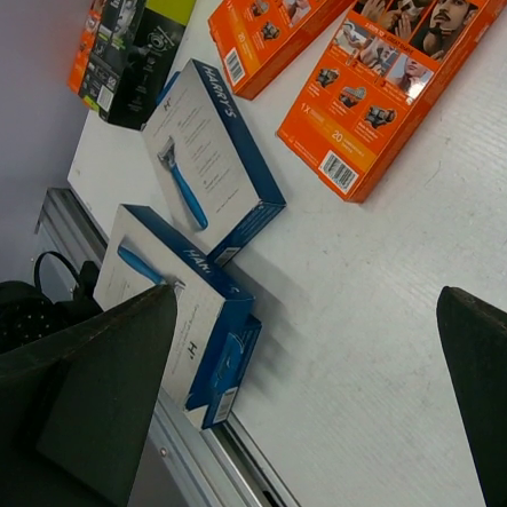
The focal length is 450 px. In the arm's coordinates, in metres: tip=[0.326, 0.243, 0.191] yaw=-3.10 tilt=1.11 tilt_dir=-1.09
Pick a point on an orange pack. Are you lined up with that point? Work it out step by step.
Orange pack: at (419, 16)
Spot straight below the gripper: (487, 280)
Error right in the image ≈ -0.031 m
Error up in the image ≈ 0.178 m
Image right, in the arm's axes = (cos(yaw), sin(yaw)) = (cos(-3.10), sin(-3.10)) = (-0.999, -0.042)
Image up, in the arm's axes = (-sin(yaw), cos(yaw)) = (0.042, -0.999)
Move = error right × image right + error up × image up = -0.031 × (-0.999, -0.042) + 0.178 × (0.042, -0.999) = (0.038, -0.177) m
Goal = tip + move = (0.326, 0.243) + (0.038, -0.177) = (0.364, 0.066) m
Distance to move = √(0.038² + (-0.177)²) = 0.181 m
Lined up (within 0.02 m)? 0.181 ≥ 0.02, so no
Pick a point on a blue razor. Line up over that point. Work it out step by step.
Blue razor: at (165, 156)
Spot straight below the gripper: (487, 280)
Error right in the image ≈ -0.315 m
Error up in the image ≈ 0.124 m
Image right, in the arm's axes = (cos(yaw), sin(yaw)) = (cos(-3.10), sin(-3.10)) = (-0.999, -0.042)
Image up, in the arm's axes = (-sin(yaw), cos(yaw)) = (0.042, -0.999)
Move = error right × image right + error up × image up = -0.315 × (-0.999, -0.042) + 0.124 × (0.042, -0.999) = (0.320, -0.111) m
Goal = tip + move = (0.326, 0.243) + (0.320, -0.111) = (0.646, 0.132) m
Distance to move = √(0.320² + (-0.111)²) = 0.339 m
Lined up before moving (within 0.02 m)? 0.339 ≥ 0.02, so no
